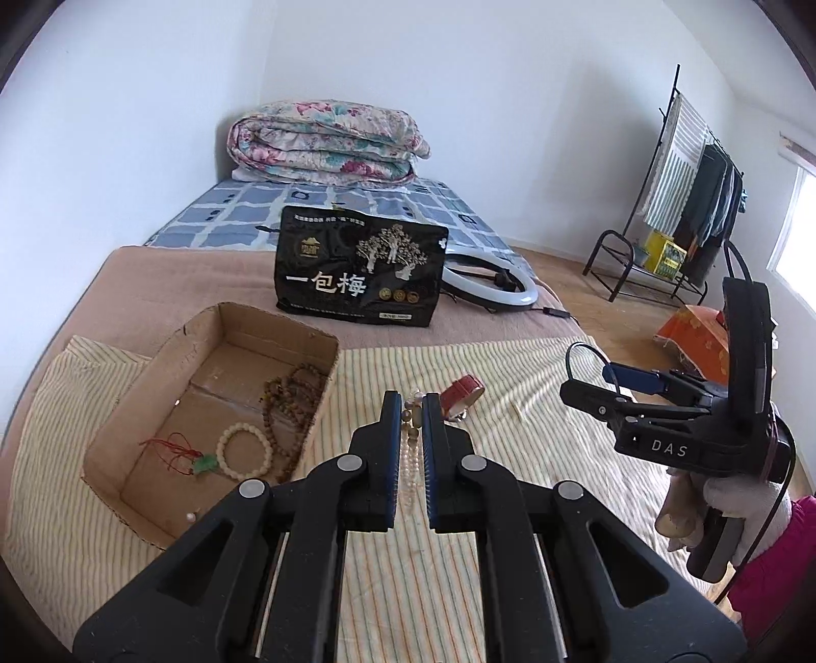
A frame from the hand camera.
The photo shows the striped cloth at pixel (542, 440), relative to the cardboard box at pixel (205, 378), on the right.
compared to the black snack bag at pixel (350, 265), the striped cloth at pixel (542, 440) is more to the right in this shot.
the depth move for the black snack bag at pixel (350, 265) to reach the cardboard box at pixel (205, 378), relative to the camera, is closer
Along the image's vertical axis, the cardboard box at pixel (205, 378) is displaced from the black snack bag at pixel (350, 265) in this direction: down.
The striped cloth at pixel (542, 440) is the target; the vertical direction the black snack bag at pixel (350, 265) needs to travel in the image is down.
